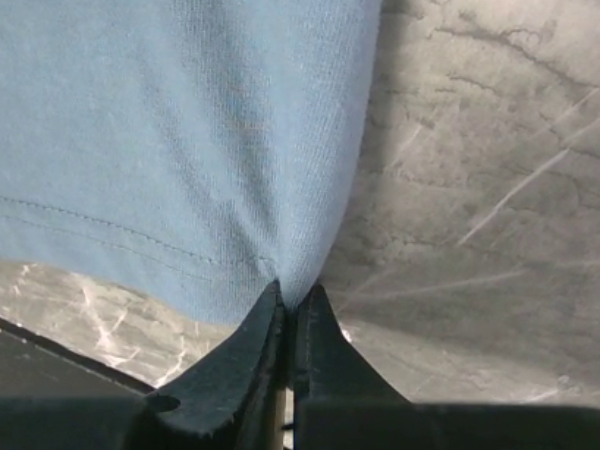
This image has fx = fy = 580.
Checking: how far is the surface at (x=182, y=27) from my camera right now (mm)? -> 111
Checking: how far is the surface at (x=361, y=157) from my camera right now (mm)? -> 119
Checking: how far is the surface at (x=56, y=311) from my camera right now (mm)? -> 205
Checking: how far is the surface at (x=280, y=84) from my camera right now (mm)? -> 110
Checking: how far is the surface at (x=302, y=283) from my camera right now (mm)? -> 133
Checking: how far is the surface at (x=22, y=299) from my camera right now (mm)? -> 209
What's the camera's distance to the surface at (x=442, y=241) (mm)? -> 125
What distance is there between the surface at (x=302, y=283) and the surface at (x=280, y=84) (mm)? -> 47
